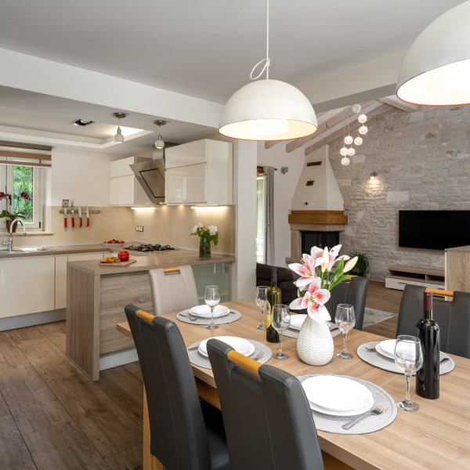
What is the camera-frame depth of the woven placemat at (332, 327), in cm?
181.8
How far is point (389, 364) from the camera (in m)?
1.438
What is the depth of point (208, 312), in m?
2.121
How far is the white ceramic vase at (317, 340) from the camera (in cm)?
142.3
